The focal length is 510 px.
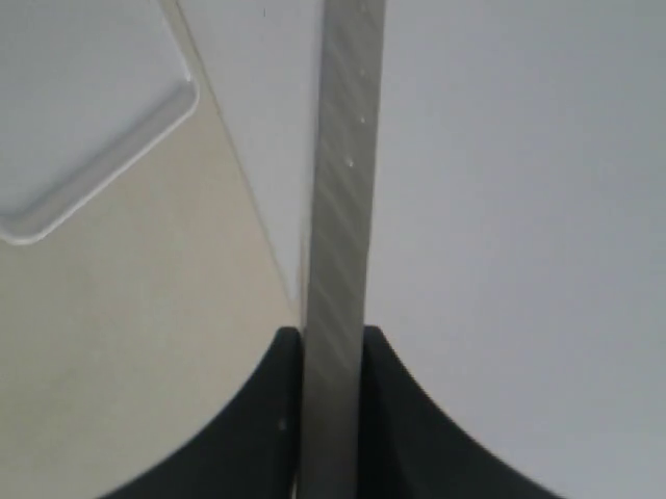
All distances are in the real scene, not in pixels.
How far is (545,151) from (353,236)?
0.39m

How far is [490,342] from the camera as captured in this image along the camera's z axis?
57.6 centimetres

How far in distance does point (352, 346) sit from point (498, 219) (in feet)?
1.40

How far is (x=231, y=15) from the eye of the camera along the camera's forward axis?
53.5 centimetres

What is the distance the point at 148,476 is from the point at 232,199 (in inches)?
23.80

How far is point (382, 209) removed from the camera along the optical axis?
1.826 feet

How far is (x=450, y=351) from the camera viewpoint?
616 millimetres

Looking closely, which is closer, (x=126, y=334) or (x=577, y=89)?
(x=577, y=89)

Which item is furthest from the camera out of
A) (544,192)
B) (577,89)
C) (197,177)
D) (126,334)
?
(197,177)

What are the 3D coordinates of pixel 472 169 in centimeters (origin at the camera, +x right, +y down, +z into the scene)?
(13.2, -5.6, 47.8)

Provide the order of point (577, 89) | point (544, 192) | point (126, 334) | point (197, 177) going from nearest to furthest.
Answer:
point (577, 89), point (544, 192), point (126, 334), point (197, 177)

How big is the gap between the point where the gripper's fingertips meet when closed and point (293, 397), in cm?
3.0

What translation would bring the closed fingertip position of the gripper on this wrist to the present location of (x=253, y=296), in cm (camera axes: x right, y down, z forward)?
(-10.4, 5.8, 56.9)

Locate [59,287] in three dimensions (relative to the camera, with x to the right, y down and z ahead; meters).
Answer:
(-0.243, 0.052, 0.463)

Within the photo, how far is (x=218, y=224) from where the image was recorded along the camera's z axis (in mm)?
632

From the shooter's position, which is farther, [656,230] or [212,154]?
[212,154]

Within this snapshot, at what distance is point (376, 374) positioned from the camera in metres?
0.09

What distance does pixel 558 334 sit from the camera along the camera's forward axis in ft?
1.72

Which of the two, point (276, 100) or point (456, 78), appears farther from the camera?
point (276, 100)

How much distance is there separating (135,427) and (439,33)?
0.48m

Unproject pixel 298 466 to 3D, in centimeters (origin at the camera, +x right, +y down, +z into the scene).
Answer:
(-0.6, 4.6, 9.9)

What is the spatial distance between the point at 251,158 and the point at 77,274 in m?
0.24

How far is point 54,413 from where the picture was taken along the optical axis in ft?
1.50

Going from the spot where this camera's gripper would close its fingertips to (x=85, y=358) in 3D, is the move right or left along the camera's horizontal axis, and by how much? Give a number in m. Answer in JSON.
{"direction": "left", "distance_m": 0.229}

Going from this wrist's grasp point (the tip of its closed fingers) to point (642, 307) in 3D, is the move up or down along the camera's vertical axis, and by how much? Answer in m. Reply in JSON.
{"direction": "down", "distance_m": 0.038}

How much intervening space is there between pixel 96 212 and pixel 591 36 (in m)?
0.45

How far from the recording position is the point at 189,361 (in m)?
0.59
